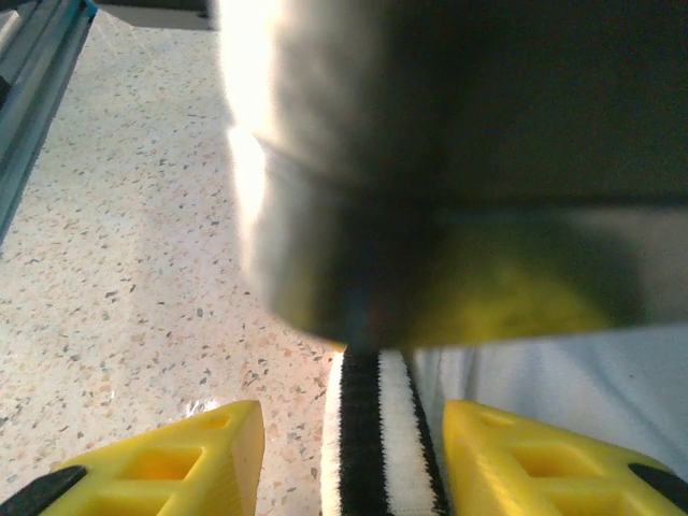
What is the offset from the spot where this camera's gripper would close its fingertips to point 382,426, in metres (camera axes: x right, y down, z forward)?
(0.007, 0.003, 0.003)

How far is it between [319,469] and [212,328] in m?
0.07

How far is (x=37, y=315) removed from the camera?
183 millimetres

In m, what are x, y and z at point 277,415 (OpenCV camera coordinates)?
(-0.022, 0.049, 0.135)

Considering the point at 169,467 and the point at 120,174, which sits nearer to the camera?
the point at 169,467

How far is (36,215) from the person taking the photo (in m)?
0.23

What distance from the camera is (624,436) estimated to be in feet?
0.37

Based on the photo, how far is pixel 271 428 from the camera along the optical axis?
0.13m

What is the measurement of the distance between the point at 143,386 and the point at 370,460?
0.10 meters

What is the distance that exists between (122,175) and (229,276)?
112mm

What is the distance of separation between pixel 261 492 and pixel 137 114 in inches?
9.82

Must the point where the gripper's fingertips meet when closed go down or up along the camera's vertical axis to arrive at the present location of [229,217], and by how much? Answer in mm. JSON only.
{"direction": "up", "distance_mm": 55}

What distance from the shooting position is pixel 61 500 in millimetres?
55

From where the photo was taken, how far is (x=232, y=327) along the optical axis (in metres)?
0.16

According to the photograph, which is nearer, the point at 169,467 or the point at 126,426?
the point at 169,467

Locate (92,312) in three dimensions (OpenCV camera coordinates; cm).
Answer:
(-10.7, 2.1, 17.7)

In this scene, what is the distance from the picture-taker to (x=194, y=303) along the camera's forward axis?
6.65 inches

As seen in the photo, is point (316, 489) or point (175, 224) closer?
point (316, 489)

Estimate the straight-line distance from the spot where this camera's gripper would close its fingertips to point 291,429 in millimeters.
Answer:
46

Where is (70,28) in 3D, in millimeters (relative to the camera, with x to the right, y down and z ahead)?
(-272, -231, 412)

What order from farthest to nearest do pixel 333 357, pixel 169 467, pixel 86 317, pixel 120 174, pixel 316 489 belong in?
1. pixel 120 174
2. pixel 86 317
3. pixel 333 357
4. pixel 316 489
5. pixel 169 467

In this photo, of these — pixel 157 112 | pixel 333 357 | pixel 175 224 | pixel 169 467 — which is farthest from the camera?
pixel 157 112

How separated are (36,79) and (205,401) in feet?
1.17

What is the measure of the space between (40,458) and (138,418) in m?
0.04

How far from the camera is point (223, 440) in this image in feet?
0.23

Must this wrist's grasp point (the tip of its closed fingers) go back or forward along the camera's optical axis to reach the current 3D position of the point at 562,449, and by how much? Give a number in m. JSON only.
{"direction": "back", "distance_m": 0.024}

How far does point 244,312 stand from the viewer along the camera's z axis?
161mm
